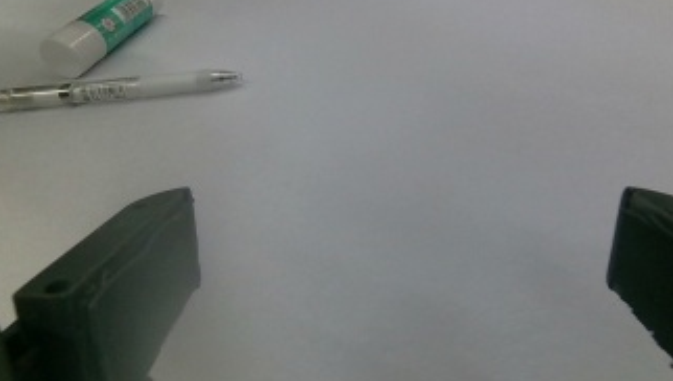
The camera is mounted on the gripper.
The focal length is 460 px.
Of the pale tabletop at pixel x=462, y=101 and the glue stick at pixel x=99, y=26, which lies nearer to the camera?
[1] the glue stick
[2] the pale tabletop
[2] the pale tabletop
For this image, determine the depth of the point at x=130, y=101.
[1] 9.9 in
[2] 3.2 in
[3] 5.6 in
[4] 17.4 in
[1] 9.9 in
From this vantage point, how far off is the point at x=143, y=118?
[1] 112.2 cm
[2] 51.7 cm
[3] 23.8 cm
[3] 23.8 cm
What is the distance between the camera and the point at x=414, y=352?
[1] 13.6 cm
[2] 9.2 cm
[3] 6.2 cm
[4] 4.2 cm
[1] 13.6 cm
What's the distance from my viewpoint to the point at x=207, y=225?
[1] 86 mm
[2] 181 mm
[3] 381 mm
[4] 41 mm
[2] 181 mm
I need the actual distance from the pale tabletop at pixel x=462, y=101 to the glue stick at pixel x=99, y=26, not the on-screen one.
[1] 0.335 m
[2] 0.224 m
[2] 0.224 m
